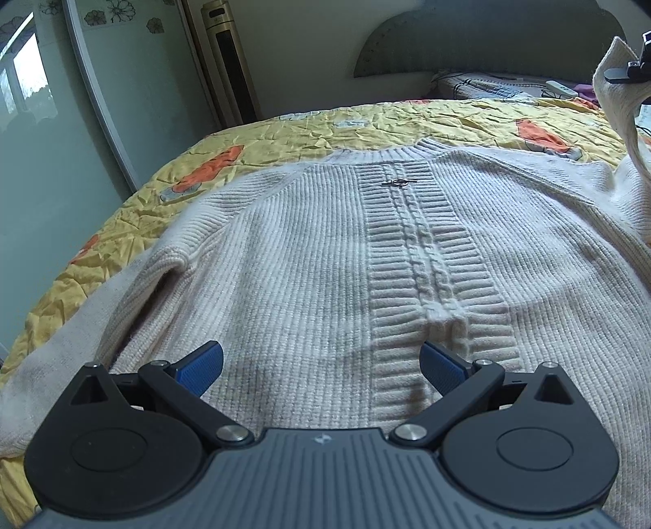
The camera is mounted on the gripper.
(1) closest to cam between pixel (267, 307) and pixel (171, 436)? Format: JSON
Solution: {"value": "pixel (171, 436)"}
(2) Is pixel (417, 315) further away from the camera than pixel (245, 84)? Format: JSON
Solution: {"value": false}
(3) Does pixel (242, 25) fall at a range of less than 20in from the camera? Format: JSON
Solution: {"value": false}
(4) Which is the closer of the two, pixel (86, 161) or pixel (551, 335)? Format: JSON
Solution: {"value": "pixel (551, 335)"}
(5) Tell me how far it is between pixel (417, 315) and pixel (171, 436). Answer in inches. Format: JSON
Solution: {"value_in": 5.9}
(6) Pixel (242, 25) to pixel (267, 307), how far (inches)? Format: JSON
Solution: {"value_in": 61.1}
